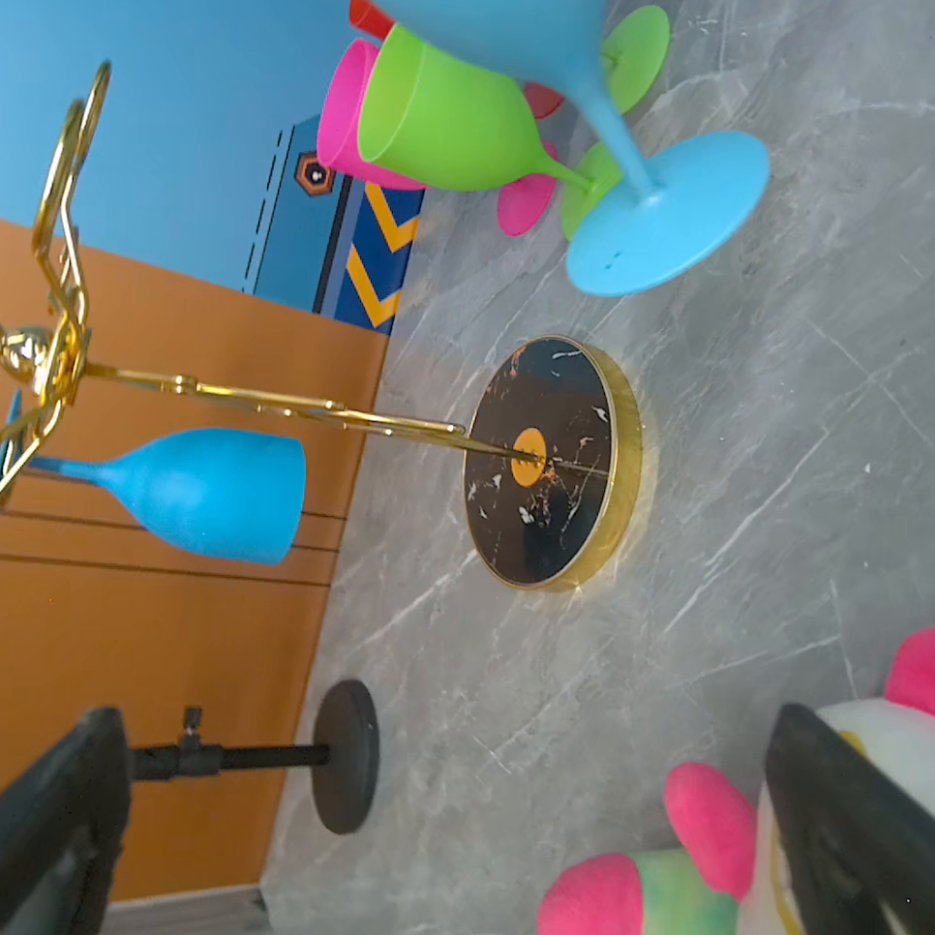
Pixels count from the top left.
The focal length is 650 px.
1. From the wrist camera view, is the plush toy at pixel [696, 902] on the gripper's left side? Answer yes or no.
No.
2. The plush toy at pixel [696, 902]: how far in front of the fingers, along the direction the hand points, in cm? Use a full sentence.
The along-axis distance from the fingertips to the plush toy at pixel [696, 902] works out to 6.6 centimeters.
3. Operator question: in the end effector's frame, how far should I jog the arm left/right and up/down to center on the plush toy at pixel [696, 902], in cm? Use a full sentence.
The alignment correction needed for the plush toy at pixel [696, 902] in the gripper frame is 9.0 centimeters right and 17.5 centimeters down.
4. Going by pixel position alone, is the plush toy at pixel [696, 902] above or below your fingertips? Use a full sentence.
In the camera image, the plush toy at pixel [696, 902] is below the fingertips.
